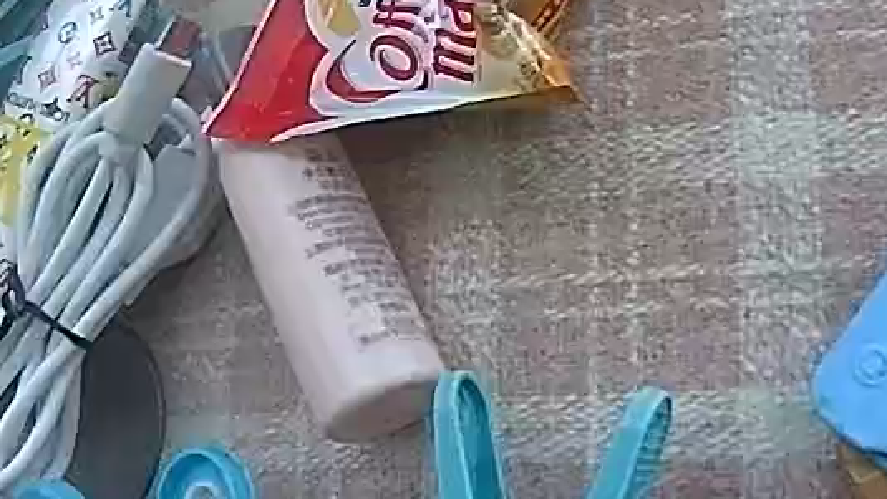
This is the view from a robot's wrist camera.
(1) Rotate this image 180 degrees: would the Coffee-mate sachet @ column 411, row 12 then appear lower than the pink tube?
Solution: yes
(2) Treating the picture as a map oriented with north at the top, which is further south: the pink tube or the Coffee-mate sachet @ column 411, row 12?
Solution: the pink tube
